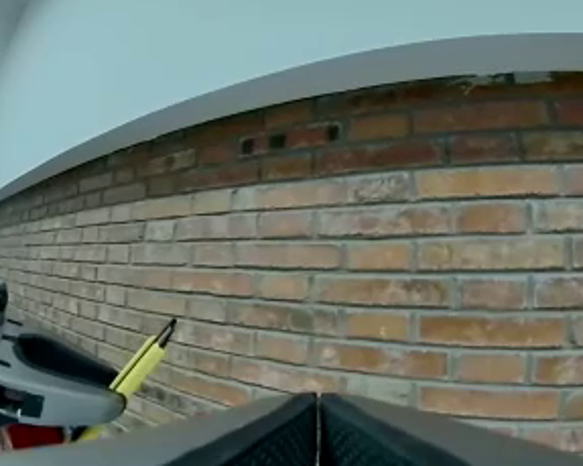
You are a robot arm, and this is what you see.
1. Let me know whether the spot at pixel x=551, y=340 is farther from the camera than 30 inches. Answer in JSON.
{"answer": false}
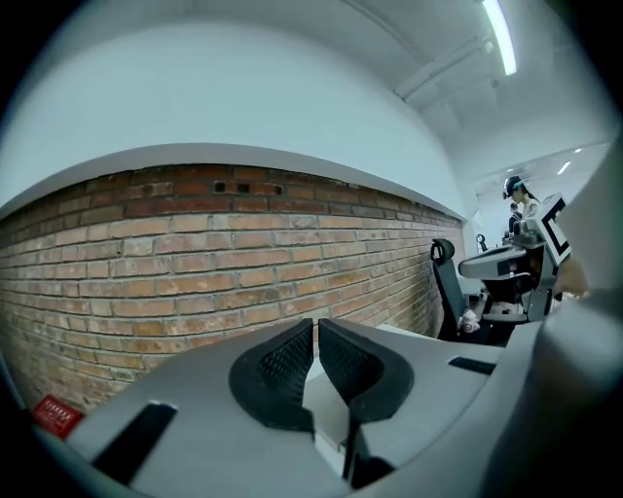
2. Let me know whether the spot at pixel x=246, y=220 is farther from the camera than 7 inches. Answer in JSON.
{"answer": true}
